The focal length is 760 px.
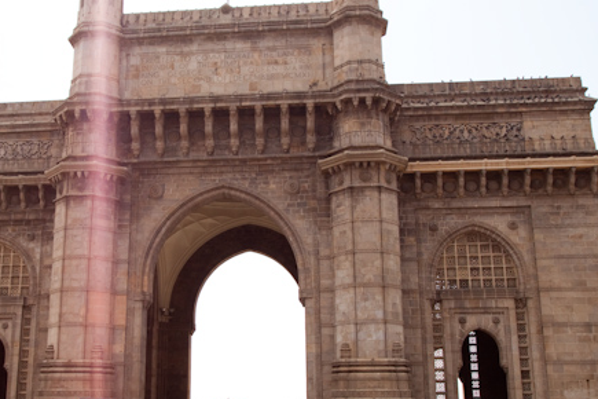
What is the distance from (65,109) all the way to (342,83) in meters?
9.28

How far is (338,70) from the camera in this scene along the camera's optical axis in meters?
25.6

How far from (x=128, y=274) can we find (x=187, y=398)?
33.3 ft

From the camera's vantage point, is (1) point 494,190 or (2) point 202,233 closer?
(1) point 494,190

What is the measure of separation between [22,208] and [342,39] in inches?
498

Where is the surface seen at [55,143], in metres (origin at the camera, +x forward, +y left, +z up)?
(27.19, 8.73, 2.00)

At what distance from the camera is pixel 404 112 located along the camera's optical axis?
1043 inches

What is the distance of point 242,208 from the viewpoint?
30.5 m

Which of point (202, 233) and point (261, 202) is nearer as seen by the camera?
point (261, 202)

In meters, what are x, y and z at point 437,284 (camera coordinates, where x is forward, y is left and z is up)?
(25.22, -4.59, -2.80)

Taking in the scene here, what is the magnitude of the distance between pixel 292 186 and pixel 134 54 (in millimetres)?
7437

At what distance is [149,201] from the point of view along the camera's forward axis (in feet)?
83.9

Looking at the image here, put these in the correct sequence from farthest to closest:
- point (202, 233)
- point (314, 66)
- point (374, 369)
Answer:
point (202, 233), point (314, 66), point (374, 369)

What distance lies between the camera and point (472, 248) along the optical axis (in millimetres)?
25645

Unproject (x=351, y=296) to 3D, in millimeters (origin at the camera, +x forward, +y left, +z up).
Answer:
(23098, -1588, -2951)

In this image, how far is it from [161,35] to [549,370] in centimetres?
1709

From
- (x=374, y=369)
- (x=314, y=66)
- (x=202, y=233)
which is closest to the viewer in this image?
(x=374, y=369)

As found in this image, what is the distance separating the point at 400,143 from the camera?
26384 millimetres

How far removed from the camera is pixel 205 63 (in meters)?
26.6

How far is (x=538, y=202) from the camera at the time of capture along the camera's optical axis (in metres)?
25.7

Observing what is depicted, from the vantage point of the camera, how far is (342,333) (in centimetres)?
2295

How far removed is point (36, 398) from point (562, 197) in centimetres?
1819
